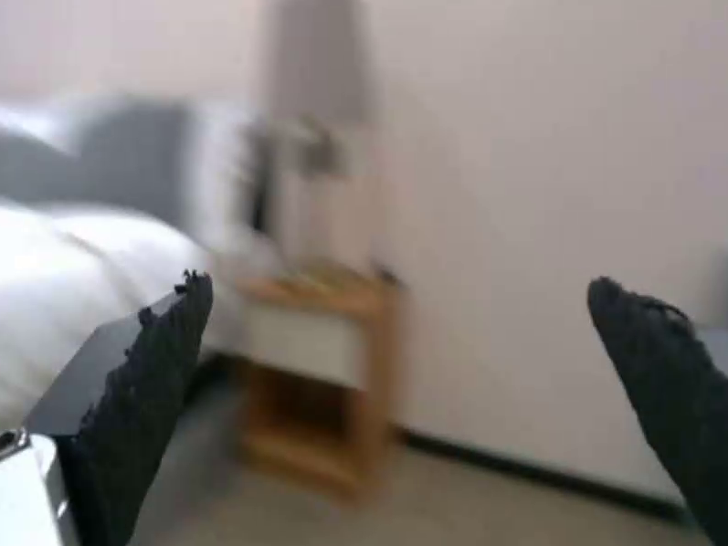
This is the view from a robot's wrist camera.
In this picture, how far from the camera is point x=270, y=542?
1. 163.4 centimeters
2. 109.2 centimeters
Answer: 2. 109.2 centimeters
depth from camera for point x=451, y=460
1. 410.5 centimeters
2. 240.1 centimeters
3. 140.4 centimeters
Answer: 3. 140.4 centimeters
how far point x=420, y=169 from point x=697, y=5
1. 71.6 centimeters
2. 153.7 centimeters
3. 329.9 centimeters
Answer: 1. 71.6 centimeters
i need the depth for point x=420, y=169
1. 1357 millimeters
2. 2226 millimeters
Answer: 1. 1357 millimeters
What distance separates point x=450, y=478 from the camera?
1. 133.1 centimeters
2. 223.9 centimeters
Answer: 1. 133.1 centimeters
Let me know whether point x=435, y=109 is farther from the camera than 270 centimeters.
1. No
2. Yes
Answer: 1. No
